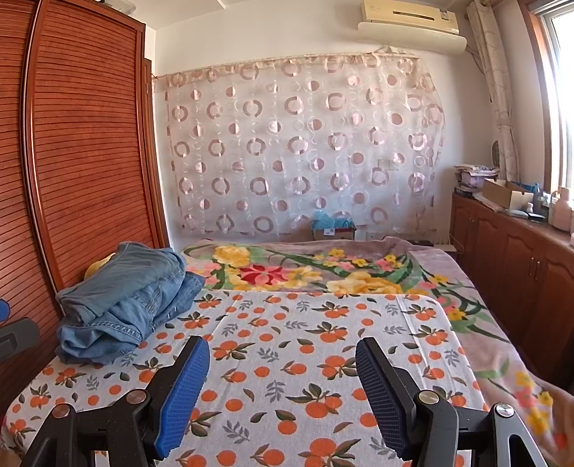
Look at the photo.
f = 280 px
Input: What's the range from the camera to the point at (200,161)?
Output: Depth: 7.4 ft.
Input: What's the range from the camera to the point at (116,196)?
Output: Depth: 3.7 ft.
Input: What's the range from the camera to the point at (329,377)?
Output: Depth: 1.1 ft.
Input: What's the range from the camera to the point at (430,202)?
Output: Depth: 6.8 ft.
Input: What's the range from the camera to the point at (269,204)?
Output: Depth: 7.5 ft.
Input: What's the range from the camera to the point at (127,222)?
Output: Depth: 4.0 ft.
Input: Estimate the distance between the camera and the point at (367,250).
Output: Its depth is about 4.7 ft.
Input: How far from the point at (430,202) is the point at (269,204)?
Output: Estimated: 4.3 ft.
